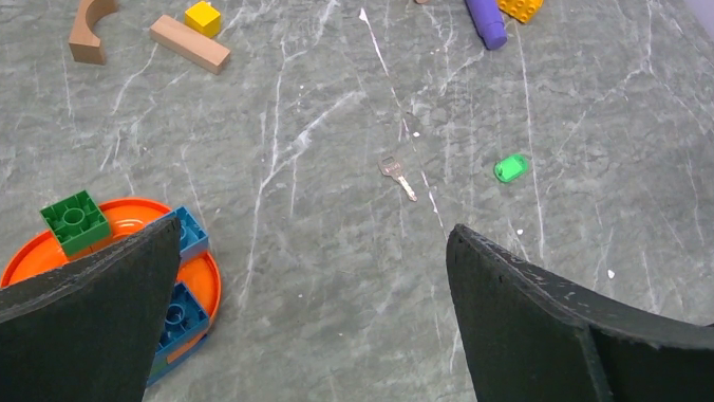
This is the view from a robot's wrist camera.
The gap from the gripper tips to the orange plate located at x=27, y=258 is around 10.2 in.
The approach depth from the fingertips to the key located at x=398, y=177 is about 7.9 in.
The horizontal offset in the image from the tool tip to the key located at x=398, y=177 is 2.7 in to the right.
